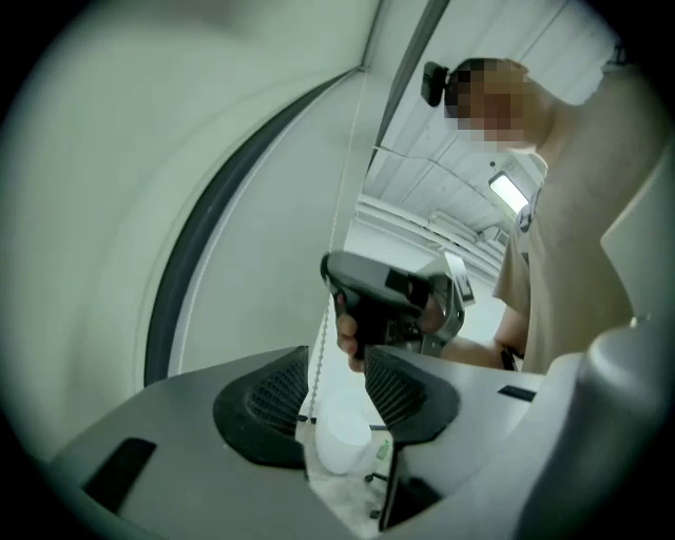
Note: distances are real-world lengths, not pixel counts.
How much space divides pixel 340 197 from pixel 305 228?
9.7 centimetres

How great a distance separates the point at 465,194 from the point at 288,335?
2.200 meters

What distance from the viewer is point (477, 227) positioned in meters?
1.807

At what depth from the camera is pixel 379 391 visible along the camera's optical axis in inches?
3.13

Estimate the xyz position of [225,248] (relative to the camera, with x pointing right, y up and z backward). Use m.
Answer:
(-0.195, 0.037, -0.243)

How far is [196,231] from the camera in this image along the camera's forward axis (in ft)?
0.694

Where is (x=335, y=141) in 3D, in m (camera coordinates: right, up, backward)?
(-0.005, 0.326, -0.343)

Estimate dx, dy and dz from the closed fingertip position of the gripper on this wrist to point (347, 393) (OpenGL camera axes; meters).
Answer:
(0.092, -1.226, -1.290)

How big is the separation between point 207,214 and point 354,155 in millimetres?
342

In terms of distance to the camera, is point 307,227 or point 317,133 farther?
point 317,133

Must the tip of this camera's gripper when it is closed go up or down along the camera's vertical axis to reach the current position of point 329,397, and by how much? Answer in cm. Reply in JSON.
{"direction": "down", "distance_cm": 123.3}

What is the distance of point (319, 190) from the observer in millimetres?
300

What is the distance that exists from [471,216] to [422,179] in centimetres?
90.1

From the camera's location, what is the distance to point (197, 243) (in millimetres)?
217

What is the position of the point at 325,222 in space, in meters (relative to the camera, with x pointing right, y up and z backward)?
(-0.023, 0.087, -0.284)

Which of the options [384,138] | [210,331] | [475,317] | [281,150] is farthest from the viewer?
[475,317]

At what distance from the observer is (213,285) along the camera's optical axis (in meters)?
0.226

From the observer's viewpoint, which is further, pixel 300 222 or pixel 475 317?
pixel 475 317

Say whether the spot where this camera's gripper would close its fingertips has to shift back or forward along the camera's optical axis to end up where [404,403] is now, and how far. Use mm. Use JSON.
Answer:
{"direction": "back", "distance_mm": 51}

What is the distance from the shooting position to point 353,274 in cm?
11.3

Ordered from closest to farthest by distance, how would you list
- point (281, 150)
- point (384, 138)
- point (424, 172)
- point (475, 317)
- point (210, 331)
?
1. point (210, 331)
2. point (281, 150)
3. point (384, 138)
4. point (424, 172)
5. point (475, 317)

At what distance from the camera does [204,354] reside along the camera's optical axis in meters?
0.198

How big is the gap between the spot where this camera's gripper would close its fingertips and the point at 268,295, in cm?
17.5

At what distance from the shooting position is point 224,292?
0.748ft

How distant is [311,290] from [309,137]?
14.94 inches

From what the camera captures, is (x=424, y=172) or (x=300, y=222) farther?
(x=424, y=172)

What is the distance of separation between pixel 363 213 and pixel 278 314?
1934 millimetres
